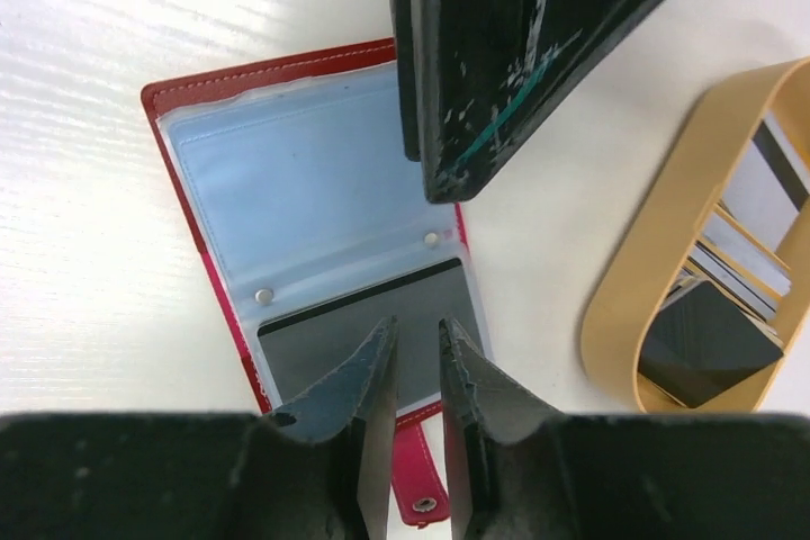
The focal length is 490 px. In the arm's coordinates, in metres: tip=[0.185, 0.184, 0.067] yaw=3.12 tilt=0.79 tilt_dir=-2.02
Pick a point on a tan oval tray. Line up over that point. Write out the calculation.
Tan oval tray: at (808, 89)
Where the gripper would land: (374, 295)
Offset right in the picture ≈ 0.219 m
Offset up in the picture ≈ 0.090 m
Picture right, in the arm's axes = (cos(yaw), sin(yaw)) = (cos(3.12), sin(3.12)) = (-1.000, 0.022)
Picture up, in the arm's axes = (-sin(yaw), cos(yaw)) = (-0.022, -1.000)
Move = offset right · picture right + offset up · picture up = 0.219 · (-1.000, 0.022) + 0.090 · (-0.022, -1.000) = (-0.221, -0.085) m
New position = tip + move = (0.185, 0.184) + (-0.221, -0.085) = (-0.036, 0.099) m
Distance to move = √((-0.221)² + (-0.085)²) = 0.237 m
Lined up before the move (within 0.02 m)? 0.237 ≥ 0.02, so no
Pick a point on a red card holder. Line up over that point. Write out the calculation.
Red card holder: at (208, 89)
Where the gripper would land: (374, 295)
Offset right in the picture ≈ -0.055 m
Offset up in the picture ≈ 0.075 m
Picture right, in the arm's axes = (cos(yaw), sin(yaw)) = (cos(3.12), sin(3.12)) = (-1.000, 0.022)
Picture up, in the arm's axes = (-sin(yaw), cos(yaw)) = (-0.022, -1.000)
Move = offset right · picture right + offset up · picture up = -0.055 · (-1.000, 0.022) + 0.075 · (-0.022, -1.000) = (0.053, -0.076) m
New position = tip + move = (0.185, 0.184) + (0.053, -0.076) = (0.238, 0.108) m
Distance to move = √(0.053² + (-0.076)²) = 0.093 m
Lined up before the move (within 0.02 m)? 0.093 ≥ 0.02, so no
